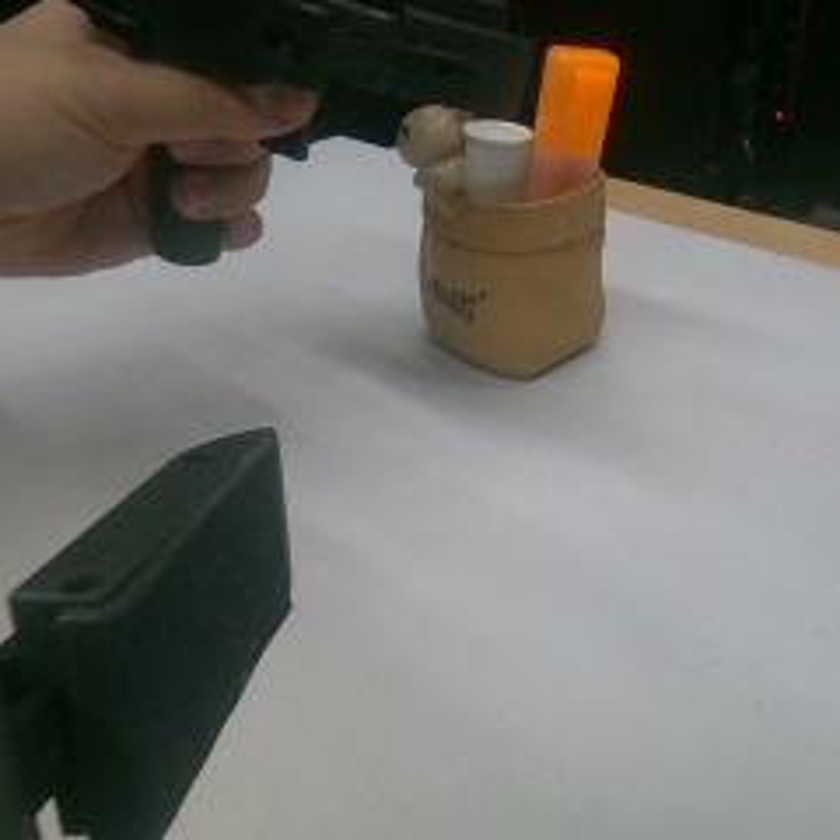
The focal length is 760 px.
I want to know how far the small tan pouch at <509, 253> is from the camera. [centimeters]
Depth: 29.1 cm.
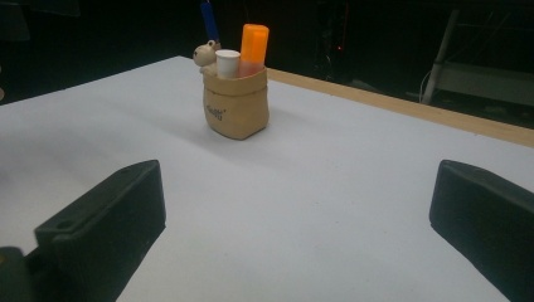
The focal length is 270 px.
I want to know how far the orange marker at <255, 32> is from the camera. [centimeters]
Depth: 28.1 cm.
